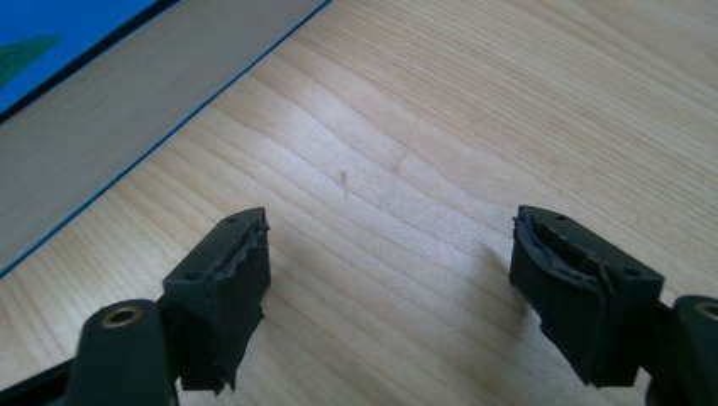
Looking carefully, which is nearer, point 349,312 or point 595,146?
point 349,312

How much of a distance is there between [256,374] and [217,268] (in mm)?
42

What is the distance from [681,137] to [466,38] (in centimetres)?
8.5

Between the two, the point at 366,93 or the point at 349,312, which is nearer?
the point at 349,312

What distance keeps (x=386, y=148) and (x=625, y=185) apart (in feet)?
0.260

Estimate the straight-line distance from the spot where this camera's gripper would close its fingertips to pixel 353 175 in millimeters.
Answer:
22

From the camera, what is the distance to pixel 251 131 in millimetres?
127

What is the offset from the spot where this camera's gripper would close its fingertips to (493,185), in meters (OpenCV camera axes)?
(0.035, -0.014, 0.007)

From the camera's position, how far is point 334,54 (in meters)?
0.144

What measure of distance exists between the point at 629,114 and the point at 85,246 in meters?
0.187

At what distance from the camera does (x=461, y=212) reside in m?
0.115

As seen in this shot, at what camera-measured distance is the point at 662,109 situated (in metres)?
0.134

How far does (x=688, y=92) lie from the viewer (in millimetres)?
137

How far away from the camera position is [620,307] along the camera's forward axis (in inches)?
2.43

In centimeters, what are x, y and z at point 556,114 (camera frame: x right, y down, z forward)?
(7.2, -3.3, 13.2)

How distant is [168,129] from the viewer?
124 millimetres

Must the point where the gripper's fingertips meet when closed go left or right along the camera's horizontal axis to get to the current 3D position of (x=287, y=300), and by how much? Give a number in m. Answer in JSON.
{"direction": "left", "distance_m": 0.029}

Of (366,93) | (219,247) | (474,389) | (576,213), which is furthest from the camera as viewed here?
(366,93)

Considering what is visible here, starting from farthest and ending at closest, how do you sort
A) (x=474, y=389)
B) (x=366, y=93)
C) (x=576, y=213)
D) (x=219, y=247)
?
(x=366, y=93) > (x=576, y=213) > (x=474, y=389) > (x=219, y=247)

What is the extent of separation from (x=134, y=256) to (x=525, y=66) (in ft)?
0.499

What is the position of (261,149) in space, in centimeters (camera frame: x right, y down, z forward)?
(-3.2, -1.8, 12.4)

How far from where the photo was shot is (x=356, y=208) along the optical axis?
0.115 metres

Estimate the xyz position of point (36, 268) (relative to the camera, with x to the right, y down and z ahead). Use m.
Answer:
(-0.093, 0.019, 0.105)

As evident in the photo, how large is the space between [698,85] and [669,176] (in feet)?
0.156

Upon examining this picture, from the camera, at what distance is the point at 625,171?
122mm

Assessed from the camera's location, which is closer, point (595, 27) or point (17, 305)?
point (17, 305)

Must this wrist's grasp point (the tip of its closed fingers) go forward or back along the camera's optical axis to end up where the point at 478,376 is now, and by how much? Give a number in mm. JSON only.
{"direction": "back", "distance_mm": 18}
